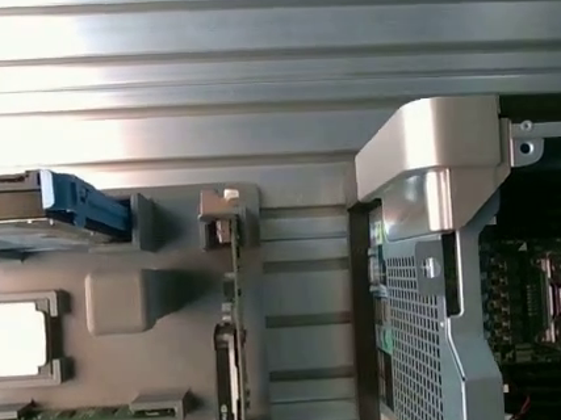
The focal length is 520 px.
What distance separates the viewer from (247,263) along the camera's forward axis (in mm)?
374

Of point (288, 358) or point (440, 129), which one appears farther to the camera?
point (288, 358)

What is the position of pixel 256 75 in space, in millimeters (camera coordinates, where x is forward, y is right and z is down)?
(397, -18, -101)

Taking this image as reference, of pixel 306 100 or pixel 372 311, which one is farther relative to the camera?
pixel 306 100

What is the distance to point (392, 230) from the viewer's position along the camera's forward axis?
0.314m

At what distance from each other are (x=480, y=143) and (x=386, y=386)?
183 mm

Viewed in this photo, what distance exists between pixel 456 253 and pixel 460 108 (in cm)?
6.3

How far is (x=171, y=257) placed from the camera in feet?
1.212

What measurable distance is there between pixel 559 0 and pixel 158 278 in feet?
1.216

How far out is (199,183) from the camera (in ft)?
1.258

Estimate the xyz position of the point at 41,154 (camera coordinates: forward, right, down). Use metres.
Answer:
(0.382, -0.177, -0.041)

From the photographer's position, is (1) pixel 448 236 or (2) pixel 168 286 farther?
(2) pixel 168 286

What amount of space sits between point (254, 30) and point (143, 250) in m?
0.184

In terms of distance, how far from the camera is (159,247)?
0.370m

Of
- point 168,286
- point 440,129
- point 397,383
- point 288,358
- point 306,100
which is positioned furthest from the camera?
point 306,100

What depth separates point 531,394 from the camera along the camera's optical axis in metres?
0.356

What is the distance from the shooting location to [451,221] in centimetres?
22.1

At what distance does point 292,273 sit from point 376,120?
5.19 inches

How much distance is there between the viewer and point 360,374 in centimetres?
35.8

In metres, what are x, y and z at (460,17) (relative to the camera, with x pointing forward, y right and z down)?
(0.410, 0.138, -0.147)

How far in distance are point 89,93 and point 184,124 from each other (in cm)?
7.4

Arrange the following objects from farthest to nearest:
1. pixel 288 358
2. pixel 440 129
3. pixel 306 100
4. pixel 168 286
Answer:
pixel 306 100 > pixel 288 358 > pixel 168 286 > pixel 440 129

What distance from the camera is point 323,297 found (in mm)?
378
